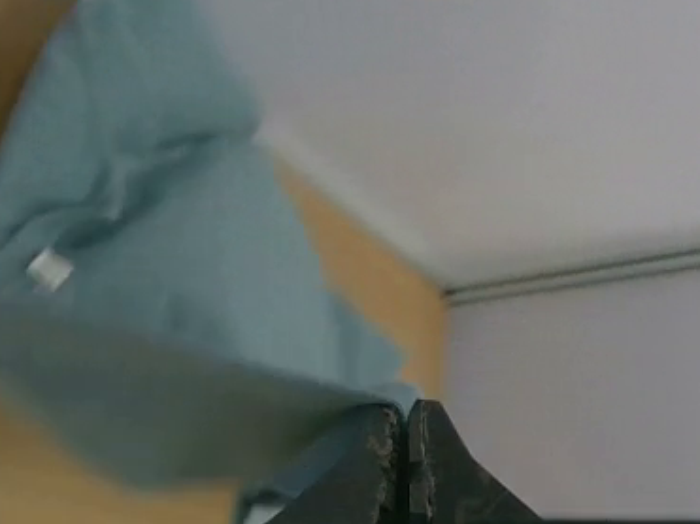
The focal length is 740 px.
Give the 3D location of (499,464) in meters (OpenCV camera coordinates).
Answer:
(0.204, 0.277, 0.982)

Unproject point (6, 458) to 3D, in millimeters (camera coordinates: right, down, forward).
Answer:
(-233, 135, 519)

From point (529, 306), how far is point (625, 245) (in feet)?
0.552

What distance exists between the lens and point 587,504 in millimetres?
897

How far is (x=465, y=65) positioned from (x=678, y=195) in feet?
1.102

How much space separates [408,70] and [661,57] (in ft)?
0.749

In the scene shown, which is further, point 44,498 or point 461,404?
point 461,404

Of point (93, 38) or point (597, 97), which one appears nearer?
point (93, 38)

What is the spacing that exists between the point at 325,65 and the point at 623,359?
54.9 centimetres

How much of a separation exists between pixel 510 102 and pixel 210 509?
1.553ft

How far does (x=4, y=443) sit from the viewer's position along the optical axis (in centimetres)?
52.0

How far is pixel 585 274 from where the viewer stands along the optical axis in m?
1.013

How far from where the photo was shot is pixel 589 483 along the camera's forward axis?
905 mm

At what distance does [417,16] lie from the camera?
0.638m

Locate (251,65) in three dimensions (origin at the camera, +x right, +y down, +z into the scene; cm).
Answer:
(-8.9, -18.1, 71.3)

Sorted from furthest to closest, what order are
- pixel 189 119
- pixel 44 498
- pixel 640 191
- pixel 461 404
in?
1. pixel 461 404
2. pixel 640 191
3. pixel 189 119
4. pixel 44 498

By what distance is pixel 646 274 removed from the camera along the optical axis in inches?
38.22

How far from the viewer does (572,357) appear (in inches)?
38.92

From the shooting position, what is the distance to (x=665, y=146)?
762mm

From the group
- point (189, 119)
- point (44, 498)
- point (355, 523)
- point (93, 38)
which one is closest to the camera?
point (355, 523)

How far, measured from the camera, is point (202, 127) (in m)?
0.690

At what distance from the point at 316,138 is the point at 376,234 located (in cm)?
20.6

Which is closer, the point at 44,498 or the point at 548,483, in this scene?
the point at 44,498
